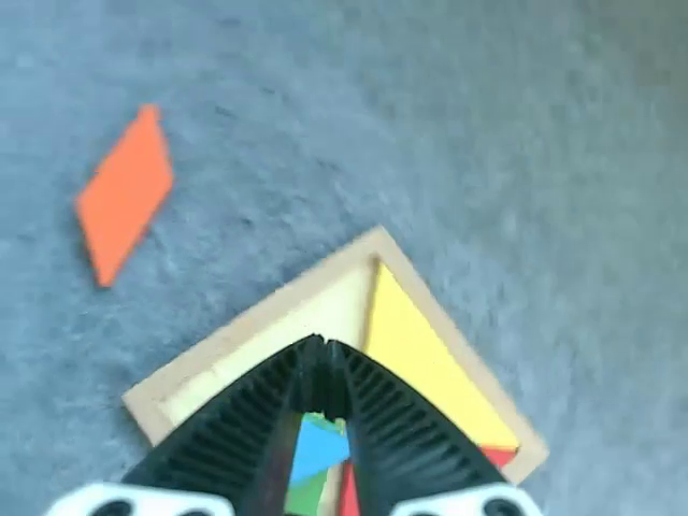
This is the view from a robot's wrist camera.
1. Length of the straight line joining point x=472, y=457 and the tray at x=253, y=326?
122 mm or so.
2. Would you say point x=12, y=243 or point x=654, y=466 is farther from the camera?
Point x=654, y=466 is deeper.
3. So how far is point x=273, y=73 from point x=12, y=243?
Roughly 126 mm.
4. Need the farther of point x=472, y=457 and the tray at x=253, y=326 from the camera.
The more distant is the tray at x=253, y=326.
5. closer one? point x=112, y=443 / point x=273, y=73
Point x=112, y=443.
